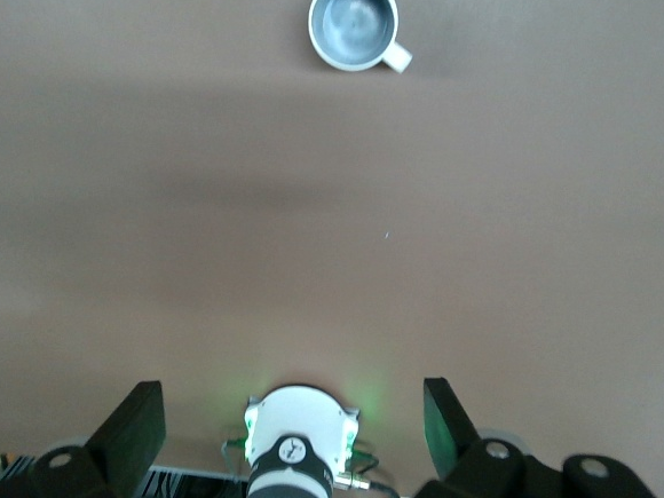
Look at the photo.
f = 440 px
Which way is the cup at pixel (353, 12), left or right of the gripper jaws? Right.
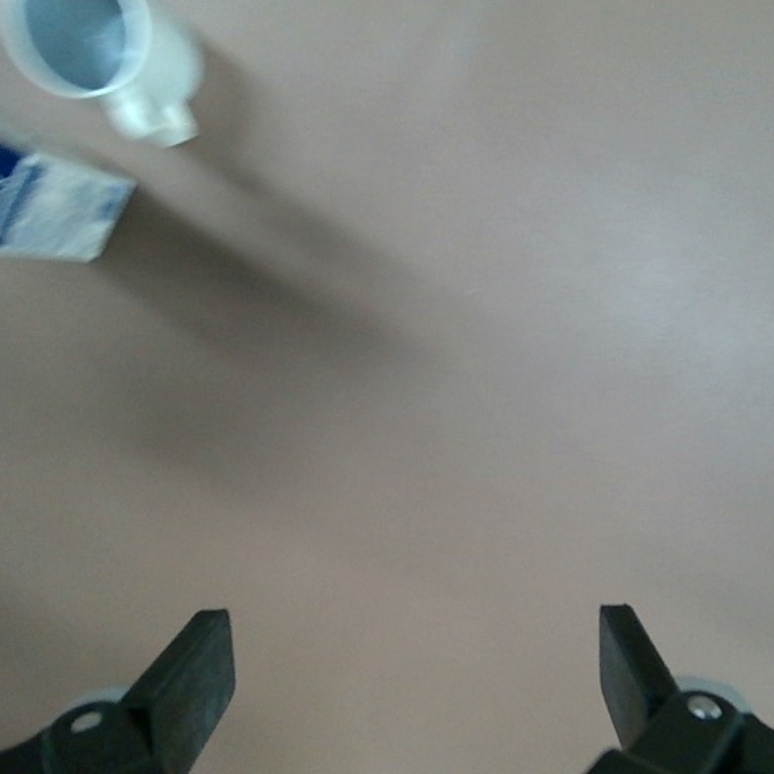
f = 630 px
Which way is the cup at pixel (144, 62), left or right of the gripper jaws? Left.
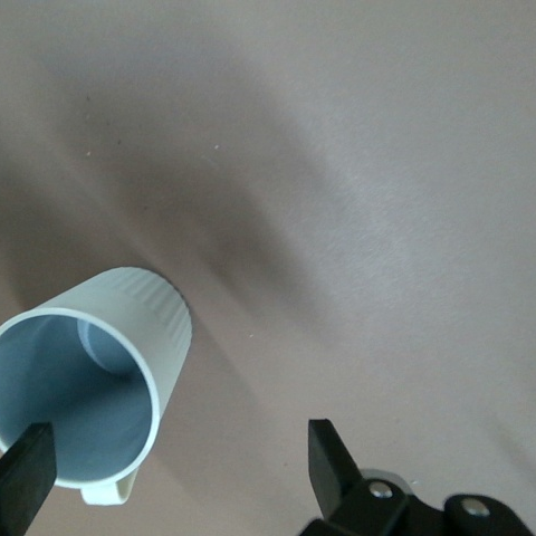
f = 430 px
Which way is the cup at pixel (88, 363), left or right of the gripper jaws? Left.
